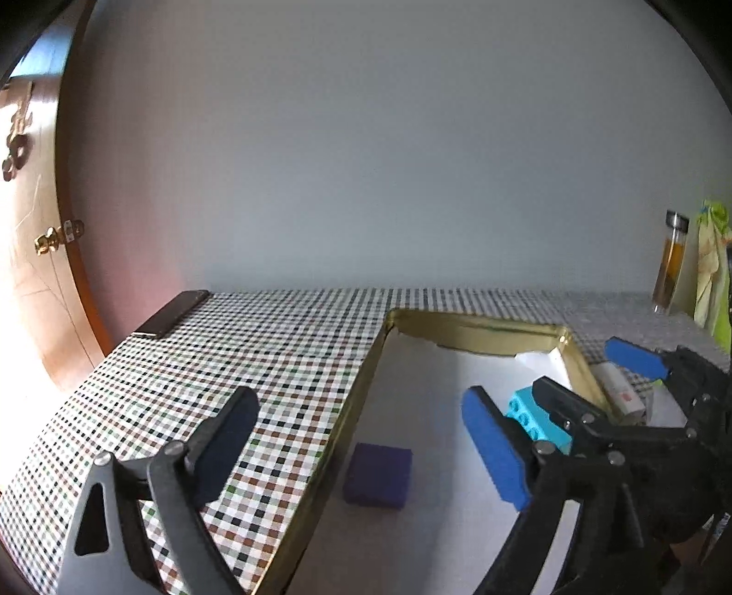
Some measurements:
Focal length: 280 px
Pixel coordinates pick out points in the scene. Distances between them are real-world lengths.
Distance (pixel <387, 327>, pixel <141, 275>): 62.0 cm
pixel <387, 327> vs pixel <141, 275> closest: Pixel <387, 327>
direct distance pixel <318, 425>–pixel <276, 202>: 36.8 cm
depth reading for pixel <318, 425>: 21.5 cm
